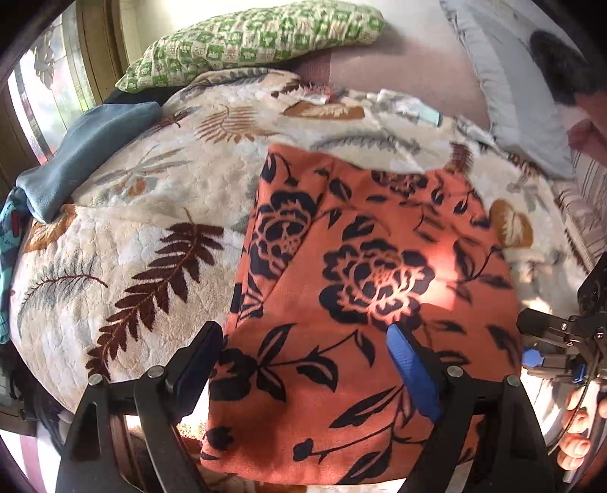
I'd like the distance from the camera to the spot at pixel [247, 427]. (in mm)
90

Give a pixel on a cream leaf-patterned blanket, and its distance along the optical axis in mm.
[144, 242], 187 mm

In this picture, how far from the camera is the spot at pixel [215, 184], in mm?
244

